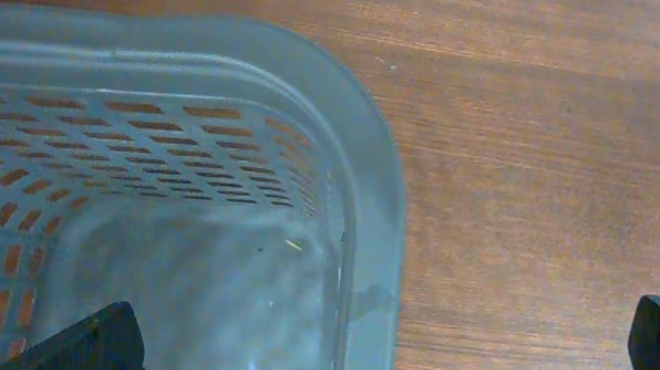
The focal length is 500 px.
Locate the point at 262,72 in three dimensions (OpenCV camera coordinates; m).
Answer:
(-0.024, -0.040, 0.180)

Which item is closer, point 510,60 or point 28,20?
point 28,20

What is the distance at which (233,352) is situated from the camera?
0.420 meters

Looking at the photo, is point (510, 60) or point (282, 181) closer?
point (282, 181)

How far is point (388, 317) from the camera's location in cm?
15.7

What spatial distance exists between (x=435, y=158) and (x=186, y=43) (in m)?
0.303

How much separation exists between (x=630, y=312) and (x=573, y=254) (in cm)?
6.7

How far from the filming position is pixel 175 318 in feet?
1.413

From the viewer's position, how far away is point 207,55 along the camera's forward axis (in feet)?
0.601

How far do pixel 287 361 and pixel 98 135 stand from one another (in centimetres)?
23.3

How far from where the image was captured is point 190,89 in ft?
0.657

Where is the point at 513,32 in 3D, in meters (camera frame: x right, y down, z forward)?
(0.180, -0.149, 0.462)

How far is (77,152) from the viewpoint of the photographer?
320 mm

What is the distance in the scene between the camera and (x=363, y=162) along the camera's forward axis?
0.551ft

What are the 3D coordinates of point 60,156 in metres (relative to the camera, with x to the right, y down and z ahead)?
(-0.172, -0.019, 0.341)

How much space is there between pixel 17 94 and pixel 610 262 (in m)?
0.434

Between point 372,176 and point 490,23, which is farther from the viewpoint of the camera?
point 490,23

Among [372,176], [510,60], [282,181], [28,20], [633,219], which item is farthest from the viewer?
[510,60]

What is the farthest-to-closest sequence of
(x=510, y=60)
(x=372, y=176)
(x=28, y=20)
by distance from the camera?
(x=510, y=60)
(x=28, y=20)
(x=372, y=176)

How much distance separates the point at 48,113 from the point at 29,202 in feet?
0.615

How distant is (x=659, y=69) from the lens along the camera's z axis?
438mm

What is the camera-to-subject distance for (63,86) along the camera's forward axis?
211 mm

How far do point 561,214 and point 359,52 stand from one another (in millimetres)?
241
